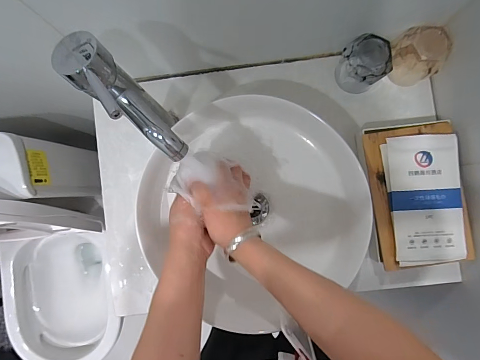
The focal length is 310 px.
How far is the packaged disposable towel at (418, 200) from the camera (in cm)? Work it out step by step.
Opposite edges: (418, 134), (428, 264)
Actual span ≈ 21.6 cm
Span in pixels = √((428 - 418)² + (264 - 134)²) = 130 px
Distance from the camera = focal length × actual span / span in pixels = 310 × 21.6 / 130 = 51.5 cm
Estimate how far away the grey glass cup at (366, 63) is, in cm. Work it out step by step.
Opposite edges: (363, 33), (363, 92)
Actual span ≈ 10.3 cm
Span in pixels = 92 - 33 = 59 px
Distance from the camera = focal length × actual span / span in pixels = 310 × 10.3 / 59 = 54.1 cm
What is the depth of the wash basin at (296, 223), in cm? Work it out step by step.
Opposite edges: (253, 94), (253, 333)
Actual span ≈ 40.1 cm
Span in pixels = 333 - 94 = 239 px
Distance from the camera = focal length × actual span / span in pixels = 310 × 40.1 / 239 = 52.0 cm
